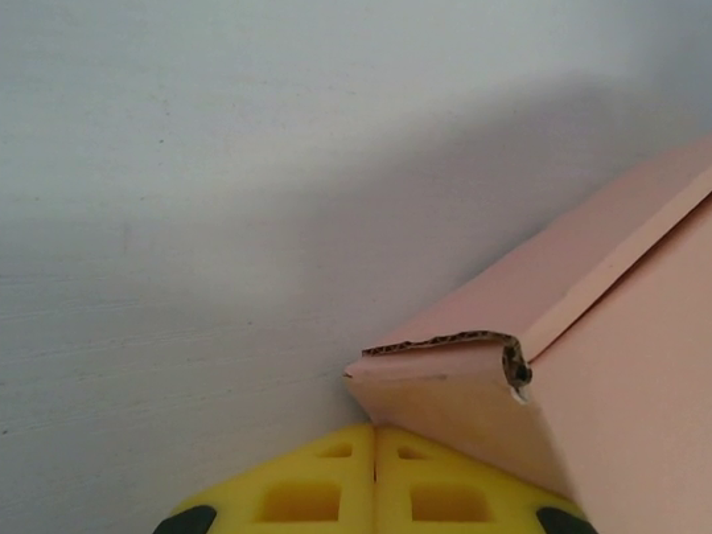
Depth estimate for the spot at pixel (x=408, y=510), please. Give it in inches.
about 2.5 in

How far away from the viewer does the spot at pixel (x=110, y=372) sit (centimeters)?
about 8.0 cm

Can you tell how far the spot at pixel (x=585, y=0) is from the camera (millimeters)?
about 161 mm

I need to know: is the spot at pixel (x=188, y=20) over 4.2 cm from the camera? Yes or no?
yes

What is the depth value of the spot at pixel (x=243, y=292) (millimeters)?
about 92 mm

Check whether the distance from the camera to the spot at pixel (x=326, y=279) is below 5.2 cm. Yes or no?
no

